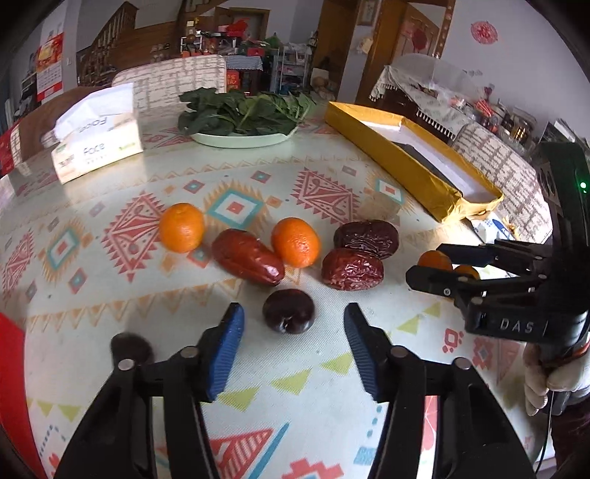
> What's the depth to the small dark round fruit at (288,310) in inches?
I'd say 4.7 inches.
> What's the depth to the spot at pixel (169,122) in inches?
I'd say 12.7 inches.
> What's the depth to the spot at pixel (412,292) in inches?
I'd say 6.4 inches.
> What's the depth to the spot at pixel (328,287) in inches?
I'd say 6.1 inches.
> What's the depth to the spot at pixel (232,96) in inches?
I'd say 9.8 inches.
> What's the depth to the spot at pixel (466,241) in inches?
I'd say 8.8 inches.
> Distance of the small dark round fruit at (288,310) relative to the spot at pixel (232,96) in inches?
Best guess: 11.2 inches.
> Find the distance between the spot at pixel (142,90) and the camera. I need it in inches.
Looks like 18.7 inches.
